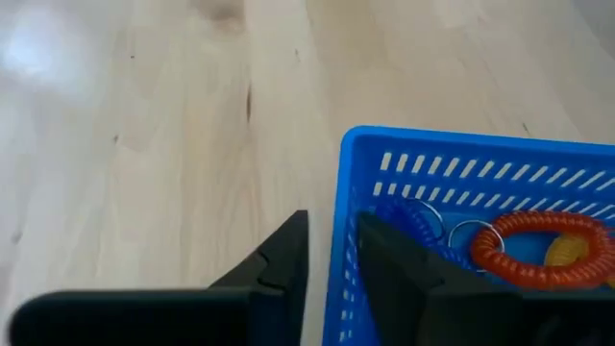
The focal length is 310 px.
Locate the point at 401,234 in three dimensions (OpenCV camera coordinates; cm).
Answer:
(2.6, 1.7, 8.5)

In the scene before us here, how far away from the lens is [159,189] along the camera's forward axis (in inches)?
7.23

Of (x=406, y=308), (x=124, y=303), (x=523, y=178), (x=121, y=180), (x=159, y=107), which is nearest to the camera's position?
(x=124, y=303)

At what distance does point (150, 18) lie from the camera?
245 mm

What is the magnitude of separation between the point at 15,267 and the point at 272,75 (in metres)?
0.185

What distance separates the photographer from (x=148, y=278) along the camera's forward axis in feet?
0.535

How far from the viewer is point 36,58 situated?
0.236 m

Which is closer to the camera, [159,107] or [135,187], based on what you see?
[135,187]

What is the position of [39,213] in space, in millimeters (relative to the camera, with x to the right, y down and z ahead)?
(-157, 25, 182)

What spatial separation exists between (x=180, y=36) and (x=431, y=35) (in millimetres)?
185

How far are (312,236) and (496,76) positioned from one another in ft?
0.518

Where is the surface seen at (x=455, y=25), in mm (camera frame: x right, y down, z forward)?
(107, -104, 222)

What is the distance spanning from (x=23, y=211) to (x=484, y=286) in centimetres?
23.7

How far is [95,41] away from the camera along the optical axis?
0.239m

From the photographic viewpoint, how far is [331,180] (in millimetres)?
179

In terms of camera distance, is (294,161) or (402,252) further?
(294,161)

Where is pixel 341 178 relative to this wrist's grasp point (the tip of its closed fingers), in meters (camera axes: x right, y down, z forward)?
(0.003, -0.016, 0.006)

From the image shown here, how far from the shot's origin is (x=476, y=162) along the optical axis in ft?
0.426

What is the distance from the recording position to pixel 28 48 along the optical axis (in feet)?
0.790

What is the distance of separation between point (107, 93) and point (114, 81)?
0.036 feet

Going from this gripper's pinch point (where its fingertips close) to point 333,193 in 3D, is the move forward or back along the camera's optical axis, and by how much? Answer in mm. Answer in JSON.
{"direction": "forward", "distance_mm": 66}

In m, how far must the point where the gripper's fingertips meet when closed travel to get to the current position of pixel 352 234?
0.011

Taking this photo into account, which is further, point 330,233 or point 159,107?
point 159,107

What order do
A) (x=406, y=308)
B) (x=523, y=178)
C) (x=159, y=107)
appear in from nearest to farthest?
(x=406, y=308) < (x=523, y=178) < (x=159, y=107)

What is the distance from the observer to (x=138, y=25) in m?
0.243

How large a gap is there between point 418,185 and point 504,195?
41mm

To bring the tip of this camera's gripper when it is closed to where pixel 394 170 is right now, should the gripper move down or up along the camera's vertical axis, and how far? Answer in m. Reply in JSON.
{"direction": "up", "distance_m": 0.019}
